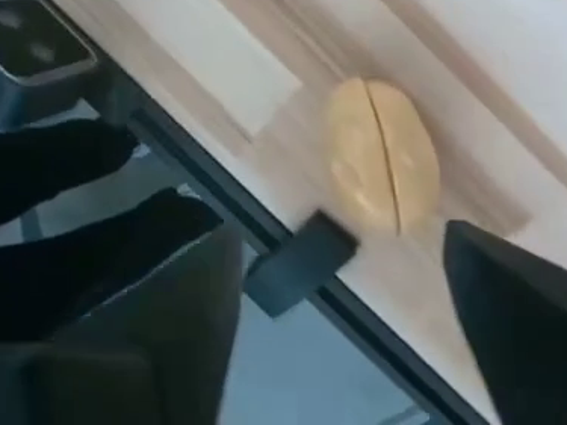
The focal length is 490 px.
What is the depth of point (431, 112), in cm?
18.8
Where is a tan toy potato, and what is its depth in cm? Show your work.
Pixel: (384, 170)
Endpoints: (380, 82), (387, 230)
Span in pixels = sqrt((387 - 380)^2 + (230 - 82)^2) = 148 px
True span ≈ 5.0 cm
Depth = focal length * true span / span in pixels = 490 * 5.0 / 148 = 16.6 cm
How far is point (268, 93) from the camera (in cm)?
20.3
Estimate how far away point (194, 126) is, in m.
0.218
